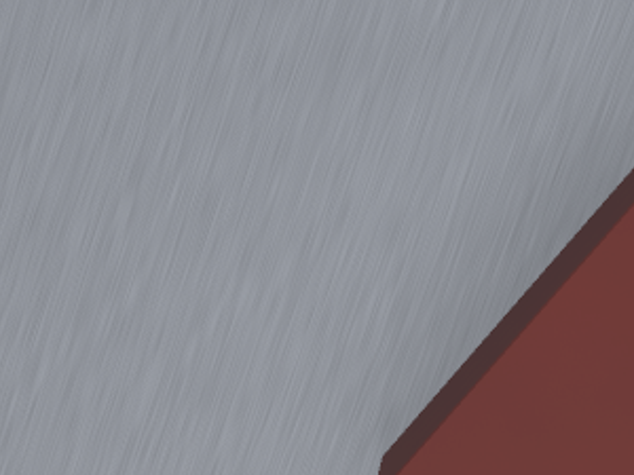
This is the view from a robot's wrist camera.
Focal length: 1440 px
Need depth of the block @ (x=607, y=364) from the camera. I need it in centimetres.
34.7 centimetres

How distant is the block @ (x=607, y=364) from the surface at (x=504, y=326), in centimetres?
4.1 centimetres

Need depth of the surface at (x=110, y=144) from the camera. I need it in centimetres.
40.3 centimetres

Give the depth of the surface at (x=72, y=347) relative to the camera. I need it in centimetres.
41.0 centimetres

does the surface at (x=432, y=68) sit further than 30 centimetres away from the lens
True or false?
true

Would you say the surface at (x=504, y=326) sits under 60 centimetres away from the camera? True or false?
true

